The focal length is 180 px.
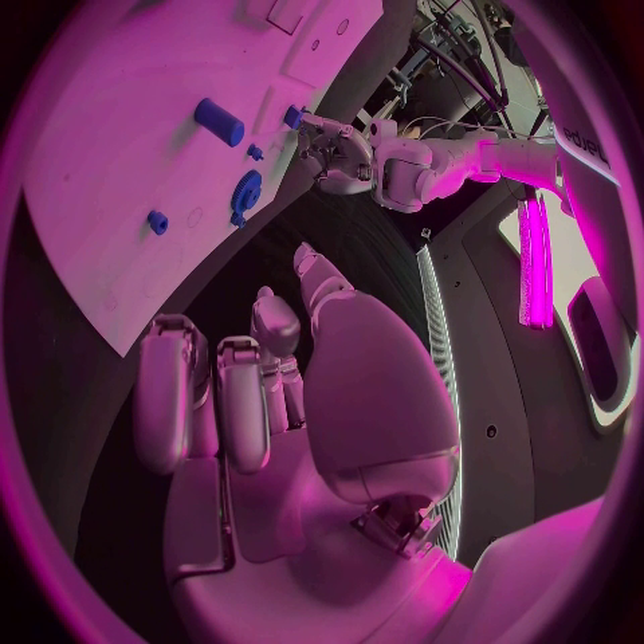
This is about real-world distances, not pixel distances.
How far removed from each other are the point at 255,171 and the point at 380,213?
97.32 inches

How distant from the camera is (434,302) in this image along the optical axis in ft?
6.292

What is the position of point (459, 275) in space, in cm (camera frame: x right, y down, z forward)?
(170.6, -44.9, 175.9)

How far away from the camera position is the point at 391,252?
188.5 cm

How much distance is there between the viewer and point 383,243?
6.012 feet

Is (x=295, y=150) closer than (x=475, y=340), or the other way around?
(x=295, y=150)

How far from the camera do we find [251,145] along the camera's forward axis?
0.585 ft

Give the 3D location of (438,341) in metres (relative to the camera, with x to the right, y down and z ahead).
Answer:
(1.232, 0.158, 1.612)

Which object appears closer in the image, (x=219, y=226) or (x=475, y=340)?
(x=219, y=226)

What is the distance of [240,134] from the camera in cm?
9.2

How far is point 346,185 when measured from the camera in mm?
258

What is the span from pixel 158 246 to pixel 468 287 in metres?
2.343

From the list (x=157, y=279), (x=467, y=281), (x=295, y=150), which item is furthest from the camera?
(x=467, y=281)

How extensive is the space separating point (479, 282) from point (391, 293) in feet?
3.704

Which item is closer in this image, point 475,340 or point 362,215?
point 475,340

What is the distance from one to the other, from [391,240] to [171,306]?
2.321 meters

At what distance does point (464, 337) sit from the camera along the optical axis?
1.376 m

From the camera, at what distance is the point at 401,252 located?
2178mm

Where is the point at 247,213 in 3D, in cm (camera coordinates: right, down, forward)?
(-13.5, -16.7, 30.9)

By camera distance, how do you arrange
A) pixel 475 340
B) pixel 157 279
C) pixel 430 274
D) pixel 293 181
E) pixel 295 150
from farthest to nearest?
1. pixel 430 274
2. pixel 475 340
3. pixel 293 181
4. pixel 295 150
5. pixel 157 279

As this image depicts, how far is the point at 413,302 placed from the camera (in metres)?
1.785

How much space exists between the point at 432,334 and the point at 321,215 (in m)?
1.486

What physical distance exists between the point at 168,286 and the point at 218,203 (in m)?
0.110
